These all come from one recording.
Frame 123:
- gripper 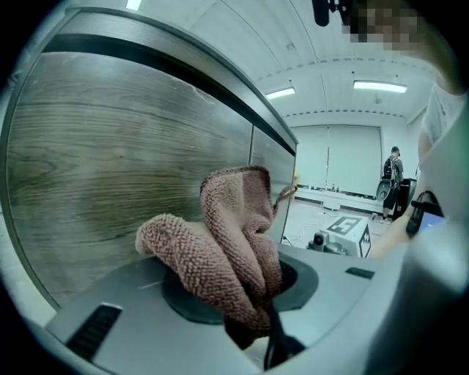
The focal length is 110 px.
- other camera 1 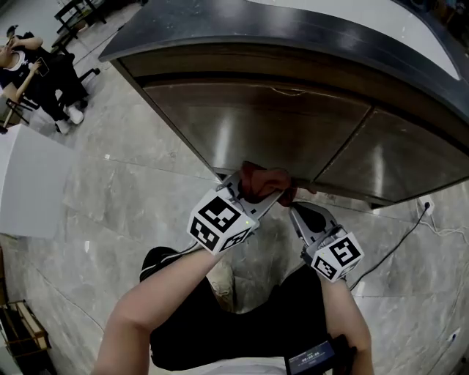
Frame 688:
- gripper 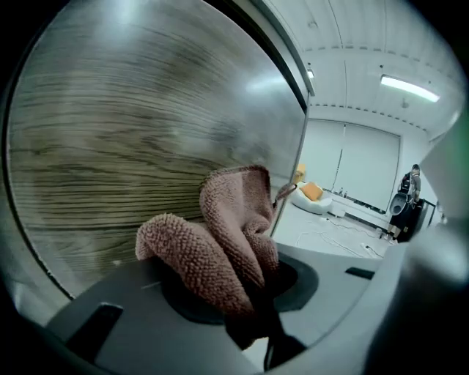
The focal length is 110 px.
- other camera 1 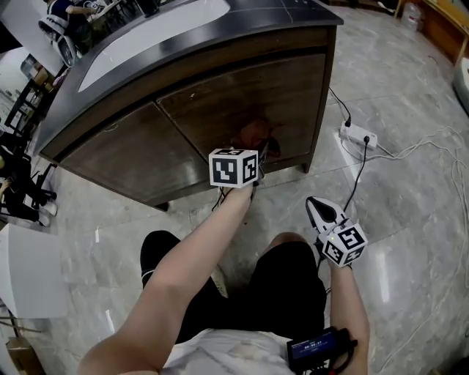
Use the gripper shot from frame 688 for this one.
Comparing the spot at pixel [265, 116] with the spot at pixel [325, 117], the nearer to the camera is the spot at pixel [265, 116].
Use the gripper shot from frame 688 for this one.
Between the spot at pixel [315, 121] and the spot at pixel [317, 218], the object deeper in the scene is the spot at pixel [315, 121].
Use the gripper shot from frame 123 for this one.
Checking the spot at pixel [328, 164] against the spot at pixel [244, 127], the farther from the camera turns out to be the spot at pixel [328, 164].
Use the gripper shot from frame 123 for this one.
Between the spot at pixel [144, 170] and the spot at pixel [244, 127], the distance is 19 centimeters.
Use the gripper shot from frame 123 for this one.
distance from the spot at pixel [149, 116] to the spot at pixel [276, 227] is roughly 52 centimeters
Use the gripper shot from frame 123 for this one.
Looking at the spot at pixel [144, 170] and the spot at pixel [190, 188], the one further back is the spot at pixel [190, 188].
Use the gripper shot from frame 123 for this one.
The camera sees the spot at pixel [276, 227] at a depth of 45 centimeters.
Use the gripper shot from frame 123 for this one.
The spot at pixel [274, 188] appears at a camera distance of 36 centimeters.
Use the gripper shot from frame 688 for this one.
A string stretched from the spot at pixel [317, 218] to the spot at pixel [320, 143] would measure 245 centimeters.
